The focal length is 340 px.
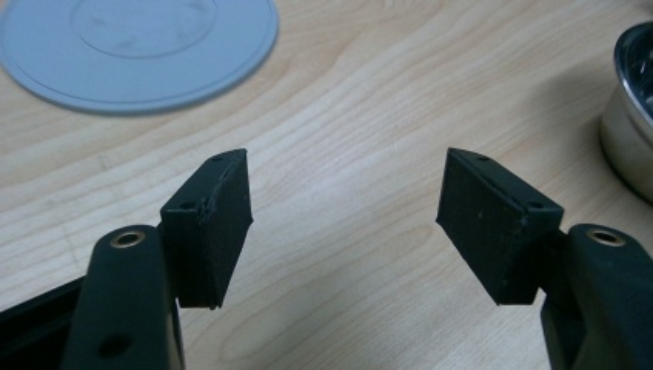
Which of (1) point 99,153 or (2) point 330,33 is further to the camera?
(2) point 330,33

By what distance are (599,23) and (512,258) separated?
302 mm

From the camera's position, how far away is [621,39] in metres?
0.178

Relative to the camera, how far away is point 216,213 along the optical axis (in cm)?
7.9

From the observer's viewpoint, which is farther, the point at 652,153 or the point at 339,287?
the point at 652,153

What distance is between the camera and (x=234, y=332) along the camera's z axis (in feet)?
0.418

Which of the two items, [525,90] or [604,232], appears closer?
[604,232]

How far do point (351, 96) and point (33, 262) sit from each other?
0.553 ft

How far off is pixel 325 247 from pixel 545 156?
14.0cm

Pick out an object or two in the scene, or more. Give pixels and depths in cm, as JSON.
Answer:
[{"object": "flat grey round disc", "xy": [139, 47], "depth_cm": 19.3}]

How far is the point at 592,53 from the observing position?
248 millimetres

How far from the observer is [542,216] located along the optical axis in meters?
0.072

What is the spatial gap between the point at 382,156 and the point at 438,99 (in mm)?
60

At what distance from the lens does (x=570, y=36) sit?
0.840ft

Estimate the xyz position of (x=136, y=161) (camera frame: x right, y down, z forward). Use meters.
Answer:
(-0.091, -0.012, 0.160)

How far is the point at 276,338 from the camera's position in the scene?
12.8cm

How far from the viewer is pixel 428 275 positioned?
14.7 cm

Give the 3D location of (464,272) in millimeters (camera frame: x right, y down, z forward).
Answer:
(62, 39, 149)
